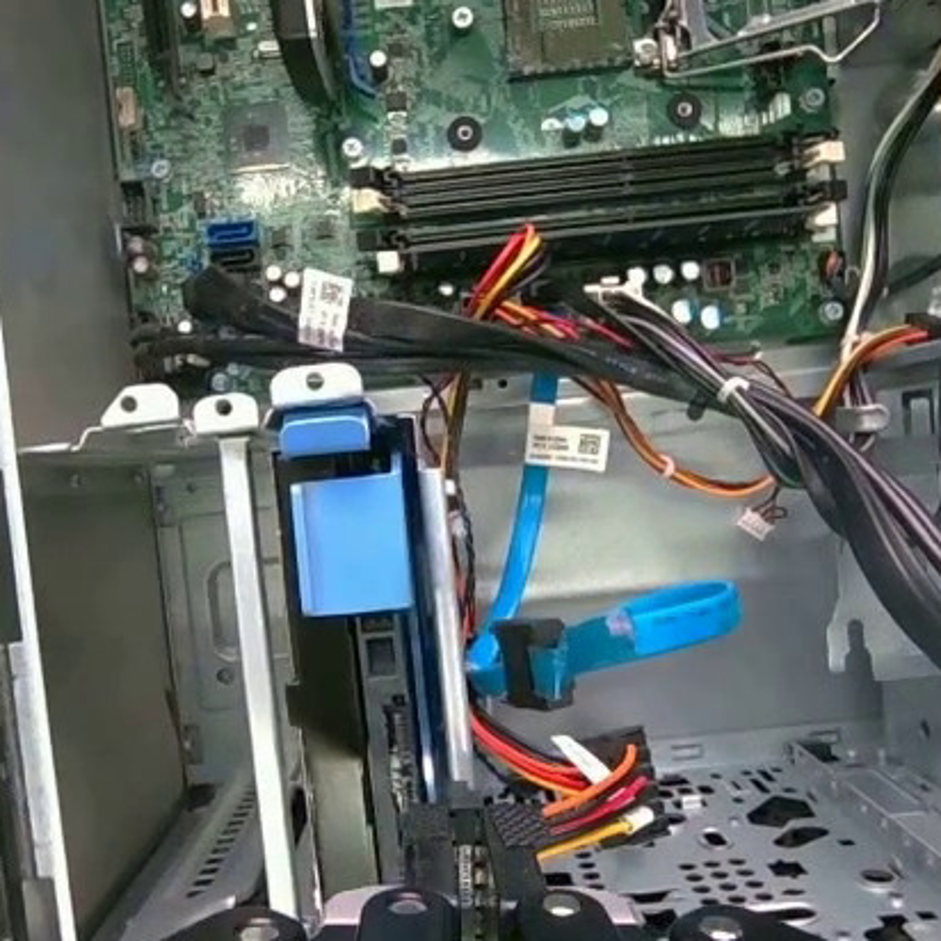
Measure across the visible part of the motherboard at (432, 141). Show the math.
Real size: about 24.0 cm
Edge pixels: (115, 141), (837, 141)
Size in the image = 837 - 115 = 722 px
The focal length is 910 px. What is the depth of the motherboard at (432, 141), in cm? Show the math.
Distance = focal length * real size / size in the image = 910 * 24.0 / 722 = 30.2 cm
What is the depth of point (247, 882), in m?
0.227
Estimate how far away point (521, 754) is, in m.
0.232
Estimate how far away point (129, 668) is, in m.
0.278
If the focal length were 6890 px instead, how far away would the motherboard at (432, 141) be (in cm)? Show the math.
Distance = focal length * real size / size in the image = 6890 * 24.0 / 722 = 229.0 cm
